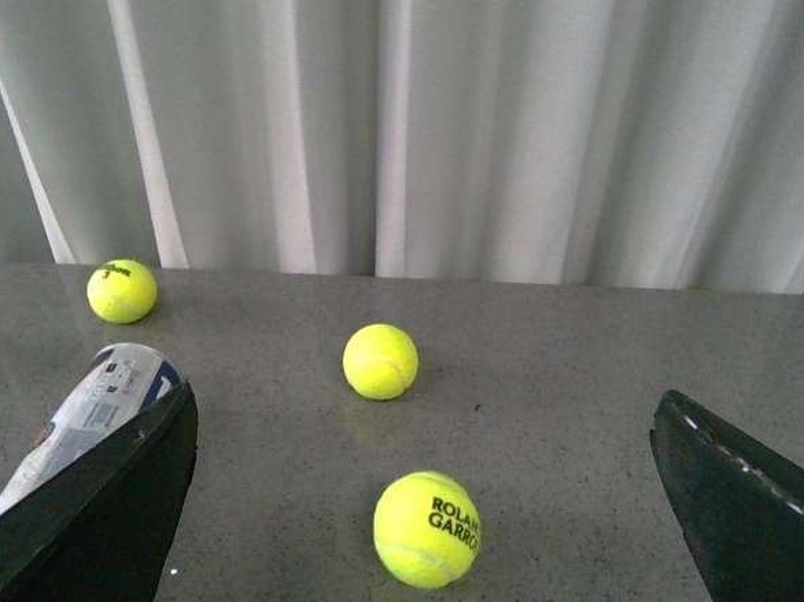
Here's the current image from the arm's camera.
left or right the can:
Left
